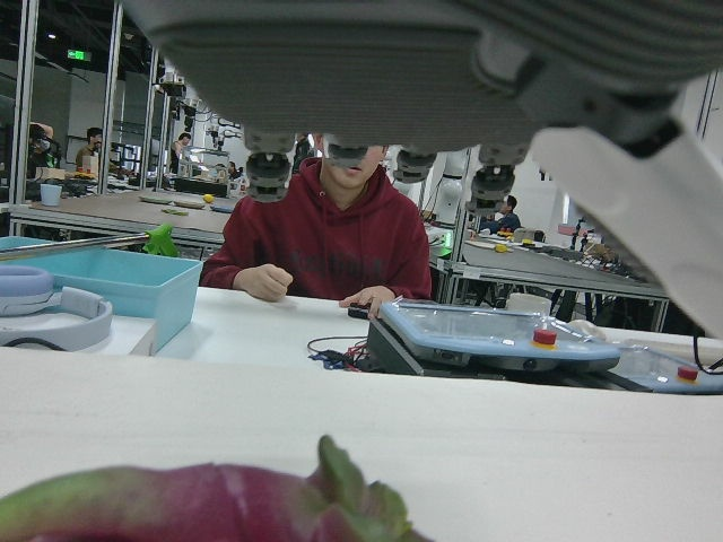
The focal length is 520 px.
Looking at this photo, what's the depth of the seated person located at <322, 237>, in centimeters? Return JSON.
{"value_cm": 124.0}
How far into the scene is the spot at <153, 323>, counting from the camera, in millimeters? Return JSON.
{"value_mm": 641}
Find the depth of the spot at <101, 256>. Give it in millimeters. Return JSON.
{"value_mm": 839}
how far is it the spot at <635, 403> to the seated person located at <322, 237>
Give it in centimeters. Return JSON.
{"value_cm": 81.8}
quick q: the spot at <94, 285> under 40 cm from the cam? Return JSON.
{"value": false}
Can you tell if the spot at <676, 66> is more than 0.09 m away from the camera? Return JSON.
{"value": false}
